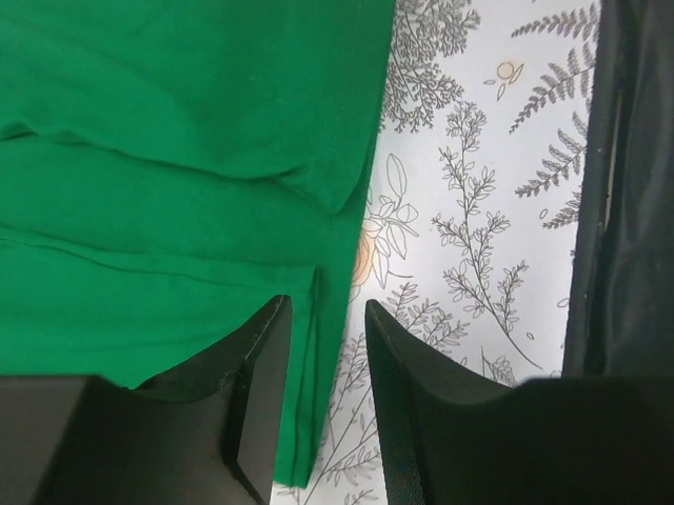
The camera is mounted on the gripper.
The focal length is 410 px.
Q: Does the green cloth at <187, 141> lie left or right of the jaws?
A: left
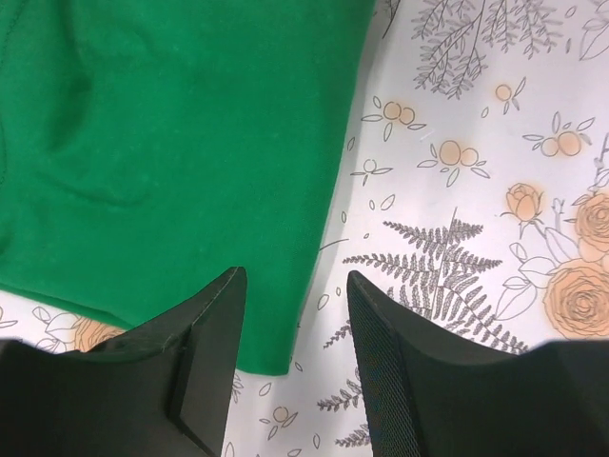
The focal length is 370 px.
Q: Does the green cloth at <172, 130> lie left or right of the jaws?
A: left
